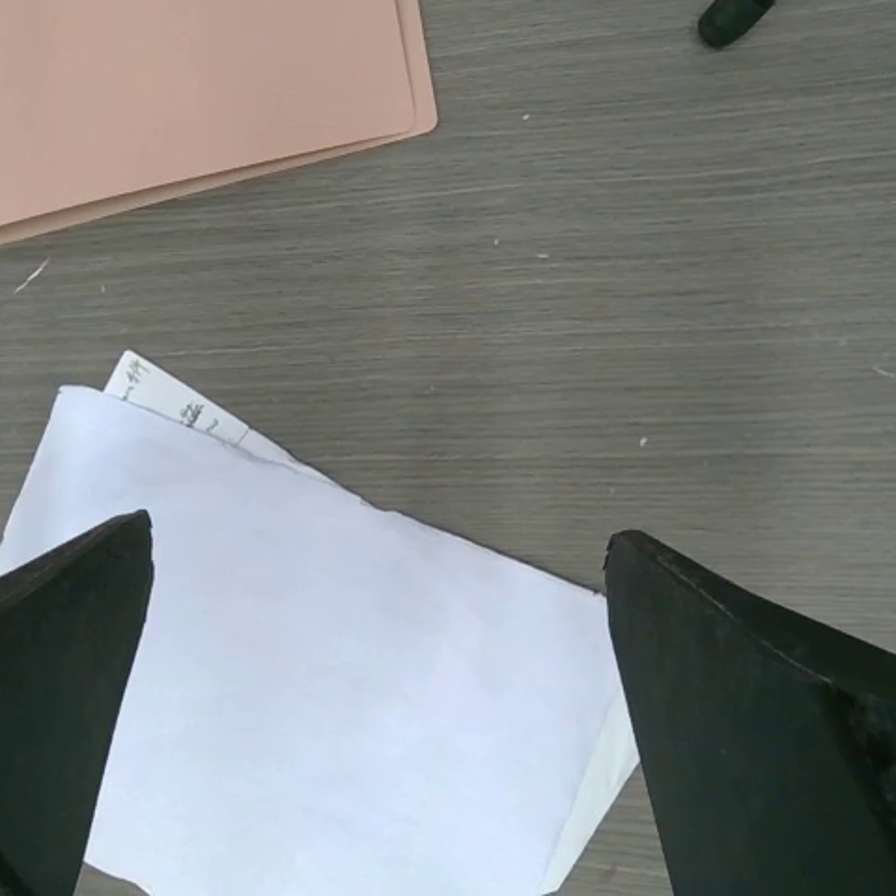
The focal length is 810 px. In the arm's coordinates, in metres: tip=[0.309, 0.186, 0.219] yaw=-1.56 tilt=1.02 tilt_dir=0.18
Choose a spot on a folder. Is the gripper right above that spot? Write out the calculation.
Folder: at (131, 103)
Spot straight below the gripper: (505, 543)
Error right in the image ≈ -0.176 m
Error up in the image ≈ 0.211 m
Image right, in the arm's axes = (cos(yaw), sin(yaw)) = (cos(-1.56), sin(-1.56)) = (0.011, -1.000)
Image up, in the arm's axes = (-sin(yaw), cos(yaw)) = (1.000, 0.011)
Move = error right × image right + error up × image up = -0.176 × (0.011, -1.000) + 0.211 × (1.000, 0.011) = (0.209, 0.178) m
New position = tip + move = (0.309, 0.186) + (0.209, 0.178) = (0.518, 0.364) m
Length of the move = √(0.209² + 0.178²) = 0.275 m
Lined up (within 0.02 m)? 0.275 ≥ 0.02, so no
